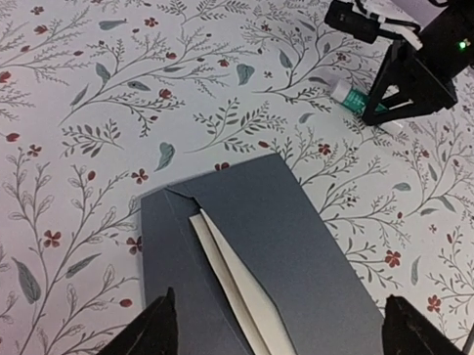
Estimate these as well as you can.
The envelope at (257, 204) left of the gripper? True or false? true
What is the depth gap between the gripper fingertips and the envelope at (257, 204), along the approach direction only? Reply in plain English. Ignoring sideways offset, the envelope at (257, 204) is ahead of the fingertips along the gripper's pointing direction by 14.8 cm.
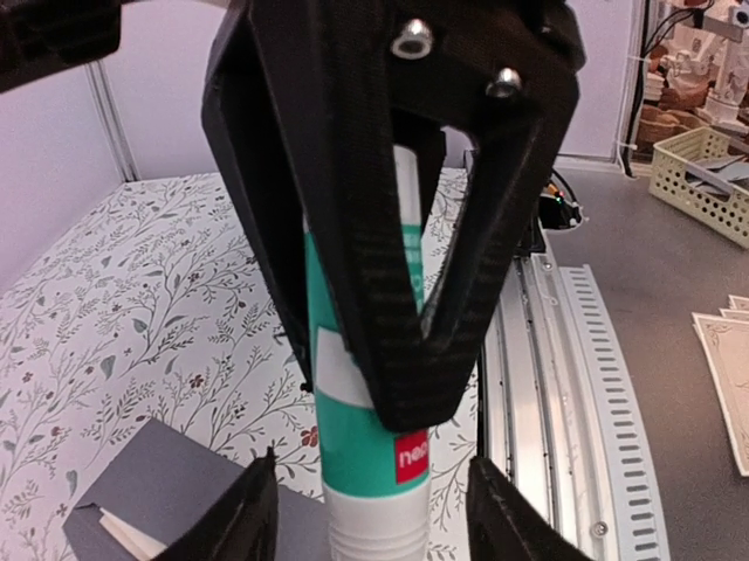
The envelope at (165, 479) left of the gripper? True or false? true
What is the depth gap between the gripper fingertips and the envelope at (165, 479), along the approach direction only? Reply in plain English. Ignoring sideways offset, the envelope at (165, 479) is ahead of the fingertips along the gripper's pointing direction by 9.0 cm.
